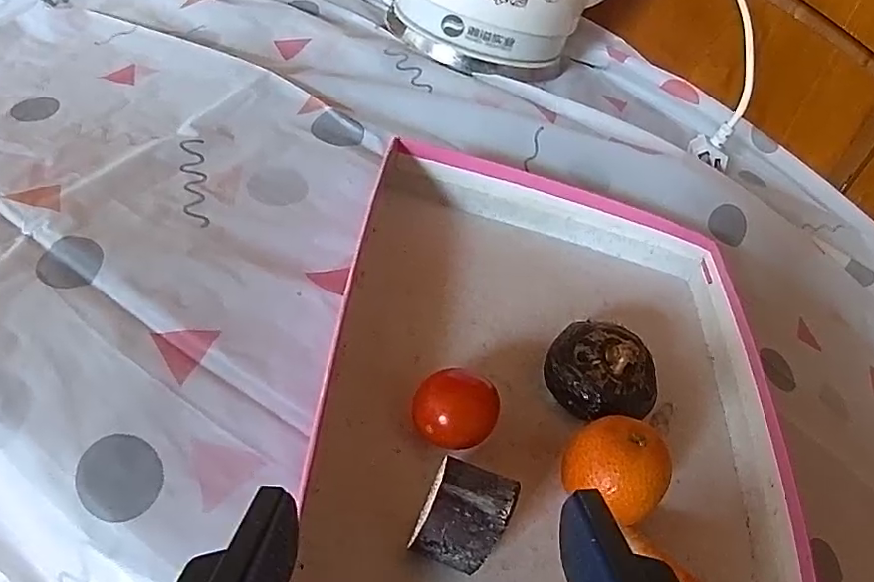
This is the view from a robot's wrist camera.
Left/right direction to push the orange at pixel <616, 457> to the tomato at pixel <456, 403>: left.
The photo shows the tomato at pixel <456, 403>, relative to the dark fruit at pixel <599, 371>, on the left.
